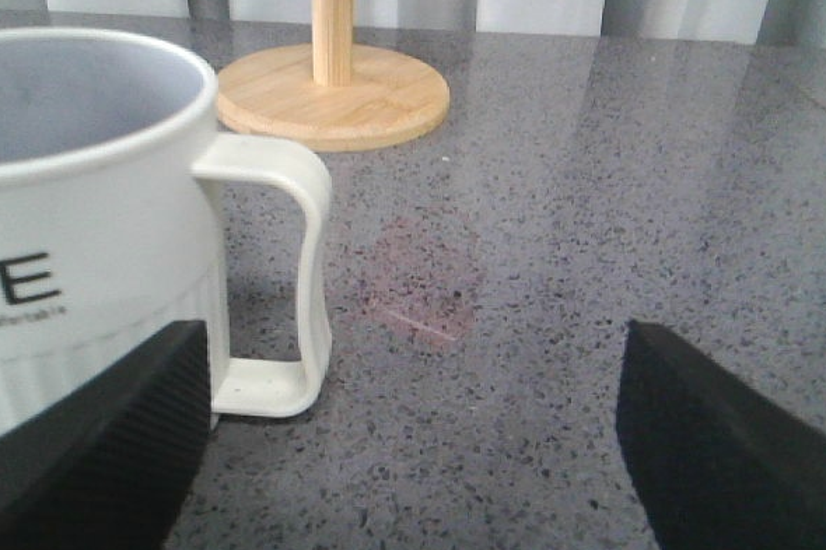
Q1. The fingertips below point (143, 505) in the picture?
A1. No

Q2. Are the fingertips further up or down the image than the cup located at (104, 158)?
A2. Down

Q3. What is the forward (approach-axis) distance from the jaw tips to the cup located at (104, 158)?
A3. 0.9 in

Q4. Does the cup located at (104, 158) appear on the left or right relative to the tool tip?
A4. Left

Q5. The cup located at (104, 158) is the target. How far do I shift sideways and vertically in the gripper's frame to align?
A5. Left: 2.3 in, up: 1.4 in

